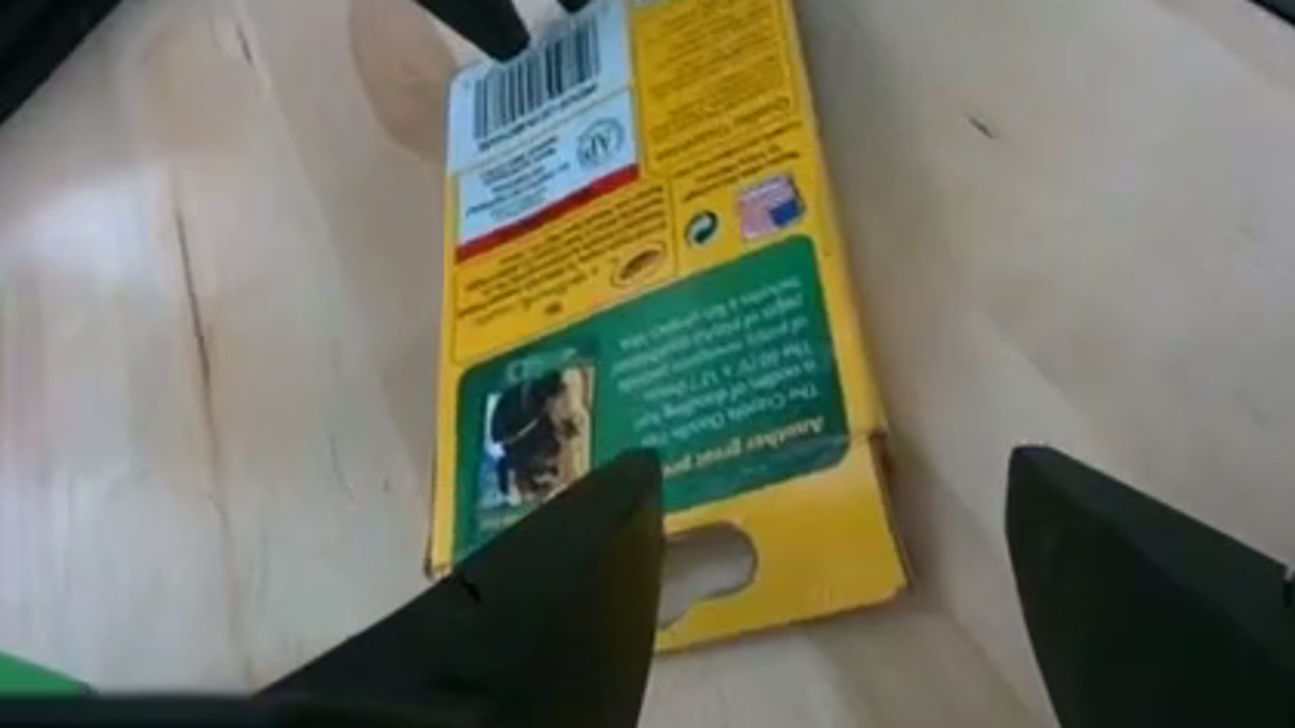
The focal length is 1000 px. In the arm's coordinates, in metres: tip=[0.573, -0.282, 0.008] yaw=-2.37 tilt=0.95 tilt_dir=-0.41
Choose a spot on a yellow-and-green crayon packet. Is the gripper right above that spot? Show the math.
Yellow-and-green crayon packet: pixel (652, 269)
Spot straight below the gripper: (890, 517)
Gap right in the image ≈ -0.035 m
Gap up in the image ≈ 0.042 m
Image right, in the arm's axes = (cos(yaw), sin(yaw)) = (cos(-2.37), sin(-2.37)) = (-0.717, -0.697)
Image up, in the arm's axes = (-sin(yaw), cos(yaw)) = (0.697, -0.717)
Move = gap right * image right + gap up * image up = -0.035 * (-0.717, -0.697) + 0.042 * (0.697, -0.717) = (0.054, -0.006) m
Goal = tip + move = (0.573, -0.282) + (0.054, -0.006) = (0.627, -0.288) m
Distance to move = sqrt(0.054^2 + (-0.006)^2) = 0.054 m
Lined up (within 0.02 m)? 0.054 >= 0.02, so no
